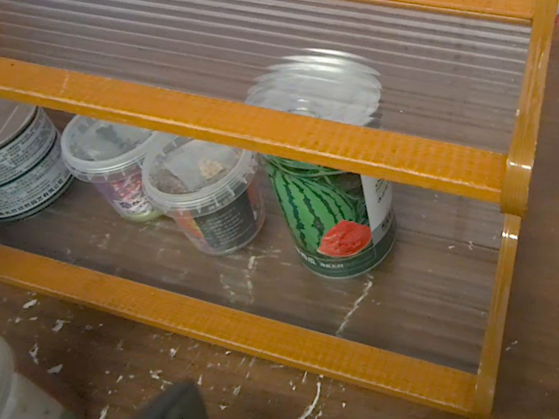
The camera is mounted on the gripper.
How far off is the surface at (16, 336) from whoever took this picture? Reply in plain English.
The surface at (16, 336) lies at roughly 0.413 meters from the camera.
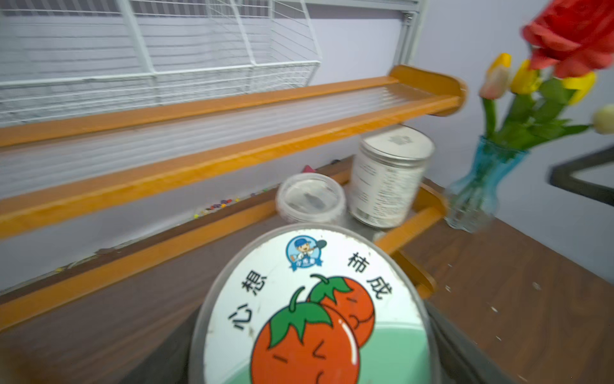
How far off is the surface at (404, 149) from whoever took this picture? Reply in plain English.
The surface at (404, 149) lies at roughly 0.231 meters from the camera.
